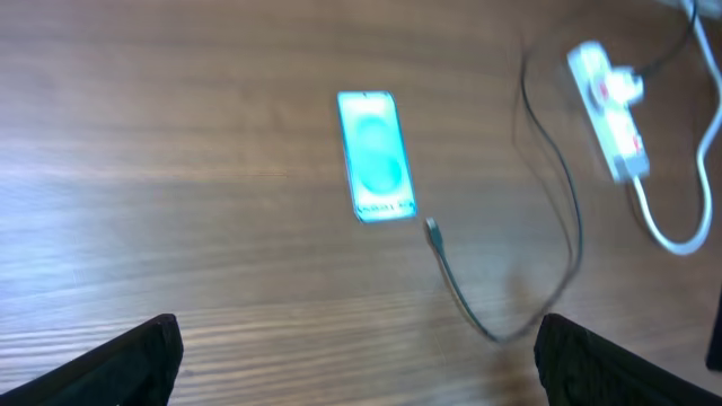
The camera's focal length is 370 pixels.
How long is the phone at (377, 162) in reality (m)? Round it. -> 0.15 m
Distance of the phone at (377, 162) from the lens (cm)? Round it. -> 41 cm
